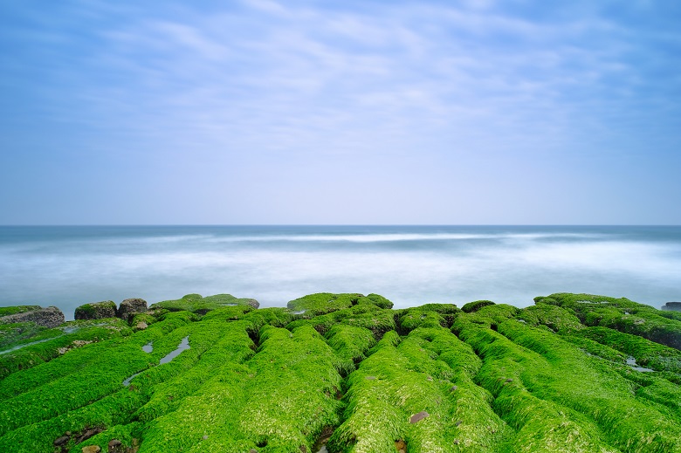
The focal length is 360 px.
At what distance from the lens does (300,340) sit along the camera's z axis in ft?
43.1

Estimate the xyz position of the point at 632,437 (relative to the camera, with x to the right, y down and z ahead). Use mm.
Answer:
(5664, 4098, 6887)

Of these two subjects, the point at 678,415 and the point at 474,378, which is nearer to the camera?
the point at 678,415

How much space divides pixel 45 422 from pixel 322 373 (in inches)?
248

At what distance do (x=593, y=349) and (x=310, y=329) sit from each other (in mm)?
10311

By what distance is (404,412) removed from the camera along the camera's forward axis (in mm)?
8062

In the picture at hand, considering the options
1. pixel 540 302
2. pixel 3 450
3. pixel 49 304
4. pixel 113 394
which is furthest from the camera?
pixel 49 304

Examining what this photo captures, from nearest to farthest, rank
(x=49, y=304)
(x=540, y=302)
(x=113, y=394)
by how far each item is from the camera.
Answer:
(x=113, y=394) < (x=540, y=302) < (x=49, y=304)

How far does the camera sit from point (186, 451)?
6.71 m

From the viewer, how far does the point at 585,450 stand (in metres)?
6.56

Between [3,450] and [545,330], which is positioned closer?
[3,450]

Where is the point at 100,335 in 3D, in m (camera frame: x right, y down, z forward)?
(-9.36, 4.26, 13.87)

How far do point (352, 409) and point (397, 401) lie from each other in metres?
1.12

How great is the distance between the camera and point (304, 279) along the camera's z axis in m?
39.7

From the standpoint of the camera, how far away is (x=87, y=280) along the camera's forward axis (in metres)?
38.7

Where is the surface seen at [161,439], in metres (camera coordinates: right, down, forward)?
(-3.49, 4.16, 6.93)

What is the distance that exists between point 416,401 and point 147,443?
5709 mm

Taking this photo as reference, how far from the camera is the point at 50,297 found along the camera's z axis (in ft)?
99.7

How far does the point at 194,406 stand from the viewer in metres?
7.94

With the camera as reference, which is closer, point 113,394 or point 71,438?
point 71,438

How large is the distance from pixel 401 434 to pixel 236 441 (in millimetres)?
3347

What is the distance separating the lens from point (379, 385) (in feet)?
30.1

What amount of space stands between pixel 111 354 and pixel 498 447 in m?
11.0
